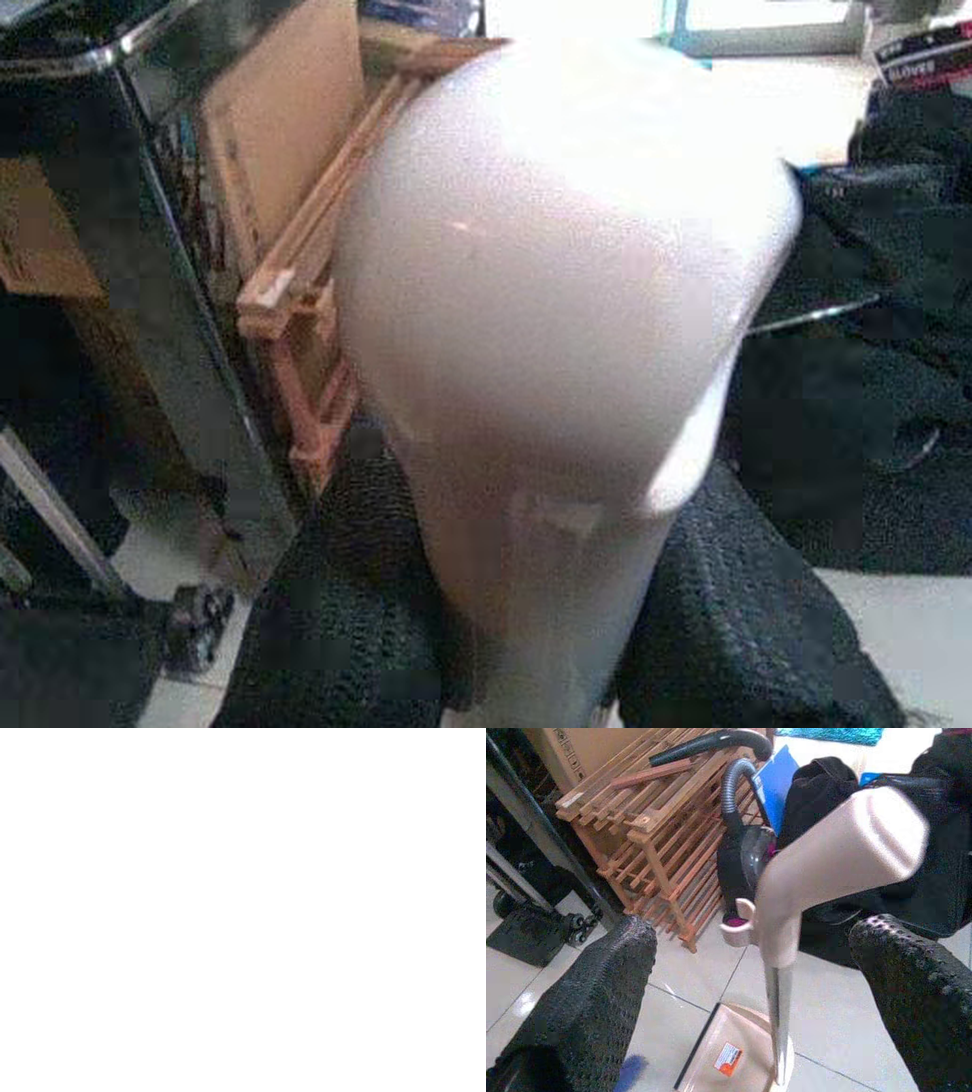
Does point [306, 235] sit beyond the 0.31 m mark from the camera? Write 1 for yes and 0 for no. 1
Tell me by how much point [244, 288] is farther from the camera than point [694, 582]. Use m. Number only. 0.617
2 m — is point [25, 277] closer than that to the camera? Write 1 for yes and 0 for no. 1
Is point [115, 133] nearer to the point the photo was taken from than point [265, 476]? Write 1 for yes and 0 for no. 1
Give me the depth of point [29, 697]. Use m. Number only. 0.839
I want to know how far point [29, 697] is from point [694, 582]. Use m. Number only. 1.008
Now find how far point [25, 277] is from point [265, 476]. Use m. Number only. 0.317
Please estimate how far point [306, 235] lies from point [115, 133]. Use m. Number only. 0.239
